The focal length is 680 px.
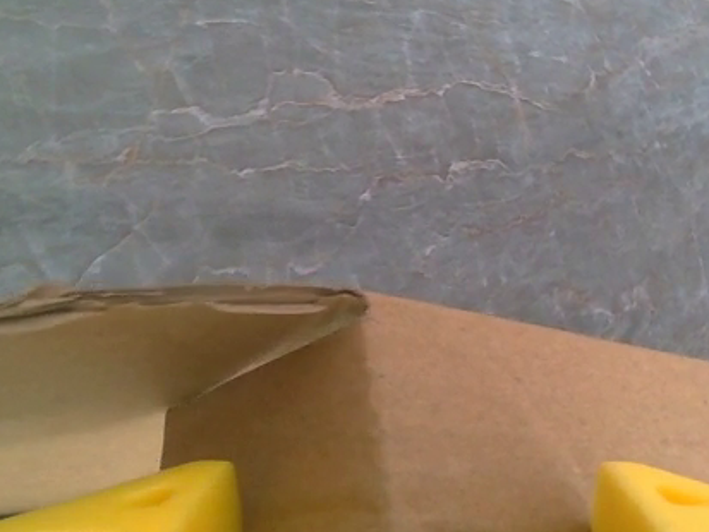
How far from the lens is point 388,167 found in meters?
0.29

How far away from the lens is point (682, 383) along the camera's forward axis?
12.7 cm

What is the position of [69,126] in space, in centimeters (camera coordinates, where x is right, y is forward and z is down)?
(-9.3, 22.5, -4.6)

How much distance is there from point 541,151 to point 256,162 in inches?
6.32

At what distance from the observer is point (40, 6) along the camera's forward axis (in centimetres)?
22.5

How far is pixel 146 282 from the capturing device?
23.2 centimetres

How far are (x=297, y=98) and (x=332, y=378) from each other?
189 millimetres

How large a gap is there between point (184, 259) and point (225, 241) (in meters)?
0.02

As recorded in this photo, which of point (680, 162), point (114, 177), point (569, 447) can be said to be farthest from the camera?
point (680, 162)

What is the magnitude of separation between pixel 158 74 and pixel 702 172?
350 millimetres

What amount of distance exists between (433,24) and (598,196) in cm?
13.3

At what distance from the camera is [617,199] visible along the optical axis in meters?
0.37

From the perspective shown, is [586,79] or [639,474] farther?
[586,79]

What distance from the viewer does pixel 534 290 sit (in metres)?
0.33

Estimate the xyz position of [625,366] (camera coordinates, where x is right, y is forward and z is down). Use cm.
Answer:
(5.0, 12.2, 1.9)

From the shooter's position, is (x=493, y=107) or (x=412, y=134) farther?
(x=493, y=107)

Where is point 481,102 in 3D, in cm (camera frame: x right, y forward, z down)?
(6.2, 32.6, -8.1)

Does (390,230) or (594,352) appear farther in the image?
(390,230)

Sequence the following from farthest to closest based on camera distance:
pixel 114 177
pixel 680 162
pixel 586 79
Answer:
pixel 680 162 → pixel 586 79 → pixel 114 177

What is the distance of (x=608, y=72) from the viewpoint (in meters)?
0.39

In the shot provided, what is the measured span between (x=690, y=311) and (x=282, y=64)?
0.29m

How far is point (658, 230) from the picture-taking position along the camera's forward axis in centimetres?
39.1

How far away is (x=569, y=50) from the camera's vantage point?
1.206ft
